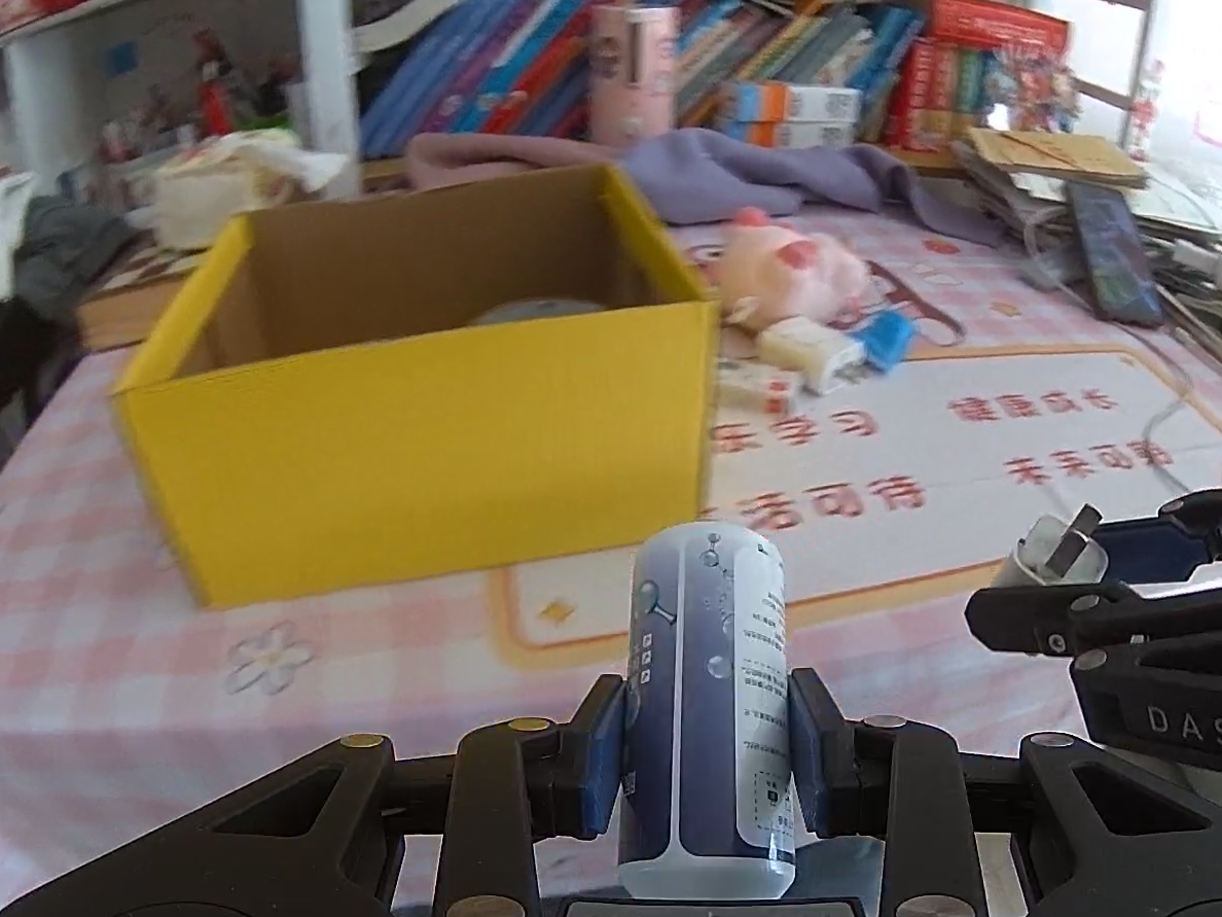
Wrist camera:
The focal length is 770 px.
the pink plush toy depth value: 18.3 inches
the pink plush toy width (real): 2.4 inches
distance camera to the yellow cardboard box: 10.0 inches
